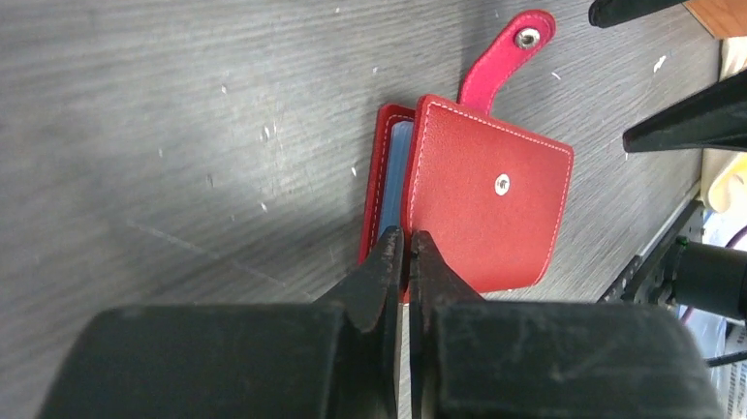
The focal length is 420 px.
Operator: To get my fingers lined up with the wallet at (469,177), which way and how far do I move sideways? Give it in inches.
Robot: right: 1.0 inches
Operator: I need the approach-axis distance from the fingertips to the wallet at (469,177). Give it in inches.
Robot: approximately 1.0 inches
